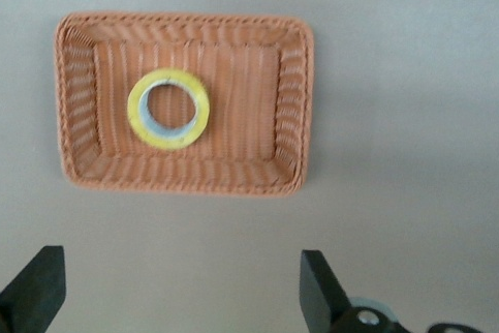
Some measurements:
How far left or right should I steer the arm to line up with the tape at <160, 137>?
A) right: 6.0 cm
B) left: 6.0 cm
B)
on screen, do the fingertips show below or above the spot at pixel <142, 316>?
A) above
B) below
A)
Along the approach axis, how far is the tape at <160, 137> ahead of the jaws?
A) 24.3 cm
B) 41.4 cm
B)
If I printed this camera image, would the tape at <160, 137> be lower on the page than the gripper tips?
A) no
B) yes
A)
